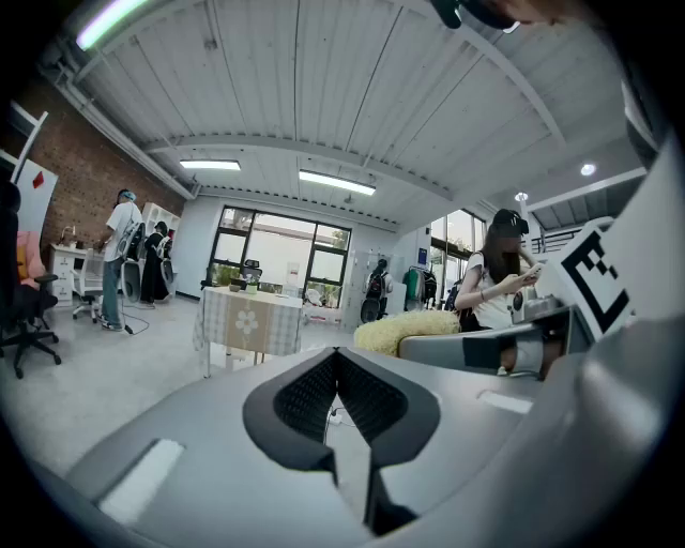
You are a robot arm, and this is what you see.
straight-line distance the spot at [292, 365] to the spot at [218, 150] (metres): 3.57
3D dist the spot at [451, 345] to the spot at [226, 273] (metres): 4.63
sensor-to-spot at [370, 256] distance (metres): 3.66
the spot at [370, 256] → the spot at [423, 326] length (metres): 3.62
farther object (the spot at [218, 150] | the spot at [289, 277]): spot at [289, 277]
